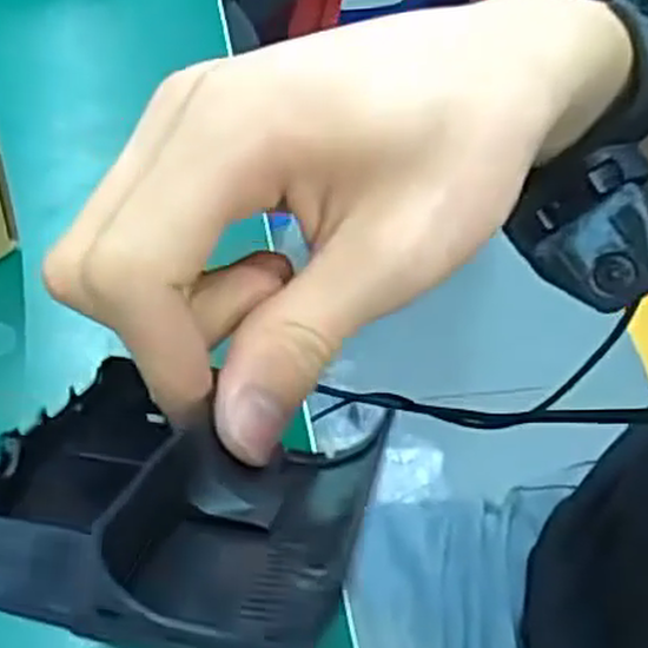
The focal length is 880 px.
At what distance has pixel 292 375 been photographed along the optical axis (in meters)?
0.189

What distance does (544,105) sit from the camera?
0.690ft

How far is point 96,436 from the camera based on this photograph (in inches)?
6.92

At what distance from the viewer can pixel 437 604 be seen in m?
0.443

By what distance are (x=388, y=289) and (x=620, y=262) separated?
3.55 inches

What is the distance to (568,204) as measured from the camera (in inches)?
10.79

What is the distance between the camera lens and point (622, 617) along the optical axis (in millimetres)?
372

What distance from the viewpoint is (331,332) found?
193 millimetres

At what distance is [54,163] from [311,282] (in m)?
0.184

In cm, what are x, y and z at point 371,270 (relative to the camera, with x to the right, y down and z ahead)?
(0.9, -1.2, 19.5)

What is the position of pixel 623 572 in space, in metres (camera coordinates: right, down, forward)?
(0.117, 0.100, 0.383)

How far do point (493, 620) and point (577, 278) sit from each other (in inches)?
8.96

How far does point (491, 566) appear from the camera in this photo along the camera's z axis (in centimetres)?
45.0

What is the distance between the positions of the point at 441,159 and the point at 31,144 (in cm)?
20.2

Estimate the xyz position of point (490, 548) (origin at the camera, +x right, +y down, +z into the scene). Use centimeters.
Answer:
(7.9, 11.1, 45.8)

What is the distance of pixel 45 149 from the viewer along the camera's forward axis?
339 mm
